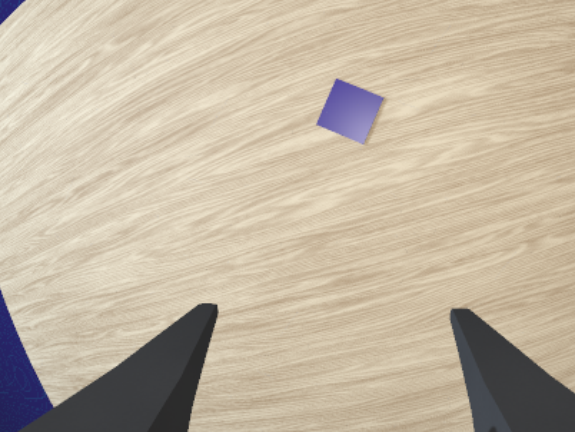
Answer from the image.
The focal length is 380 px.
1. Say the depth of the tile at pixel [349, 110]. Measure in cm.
34.7cm
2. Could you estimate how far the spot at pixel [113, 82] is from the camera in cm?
41.1cm
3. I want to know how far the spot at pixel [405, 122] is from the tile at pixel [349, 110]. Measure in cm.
5.3cm
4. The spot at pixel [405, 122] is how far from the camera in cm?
33.9cm
